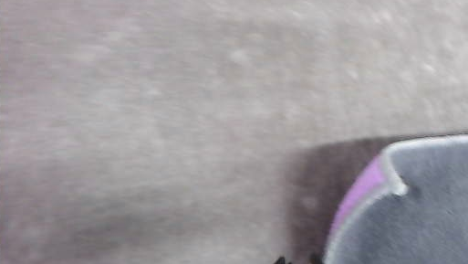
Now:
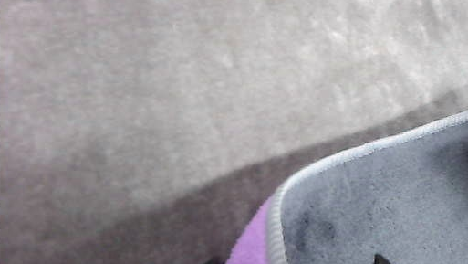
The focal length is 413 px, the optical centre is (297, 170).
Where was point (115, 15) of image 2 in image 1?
[298, 44]
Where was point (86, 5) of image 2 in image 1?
[285, 38]
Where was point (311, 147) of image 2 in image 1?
[407, 136]
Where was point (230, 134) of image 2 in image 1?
[355, 118]
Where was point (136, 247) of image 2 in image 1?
[300, 168]
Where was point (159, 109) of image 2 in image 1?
[316, 96]
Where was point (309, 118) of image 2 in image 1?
[406, 117]
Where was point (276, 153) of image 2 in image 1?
[383, 134]
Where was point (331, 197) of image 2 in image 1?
[419, 171]
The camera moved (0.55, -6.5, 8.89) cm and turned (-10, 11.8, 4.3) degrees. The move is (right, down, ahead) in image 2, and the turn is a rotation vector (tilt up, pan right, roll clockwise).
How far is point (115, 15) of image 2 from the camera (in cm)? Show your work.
Same point in image 1: (298, 44)
Lens distortion: small
With the camera's turn undone = (298, 44) rotated by (10, -11.8, -4.3) degrees = (195, -41)
Disparity in x = 195 - 115 = 80 px
Pixels from centre = 195 - 297 = -102 px
Depth = (focal length × move right - pixels from centre × move ahead) / disparity = (413 × 0.55 - (-102) × 8.89) / 80 = (227.15 - (-906.78)) / 80 = 1133.93 / 80 = 14.2 cm
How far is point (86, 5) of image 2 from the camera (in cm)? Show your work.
Same point in image 1: (285, 38)
Lens distortion: small
With the camera's turn undone = (285, 38) rotated by (10, -11.8, -4.3) degrees = (180, -48)
Disparity in x = 180 - 86 = 94 px
Pixels from centre = 180 - 297 = -117 px
Depth = (focal length × move right - pixels from centre × move ahead) / disparity = (413 × 0.55 - (-117) × 8.89) / 94 = (227.15 - (-1040.13)) / 94 = 1267.28 / 94 = 13.5 cm
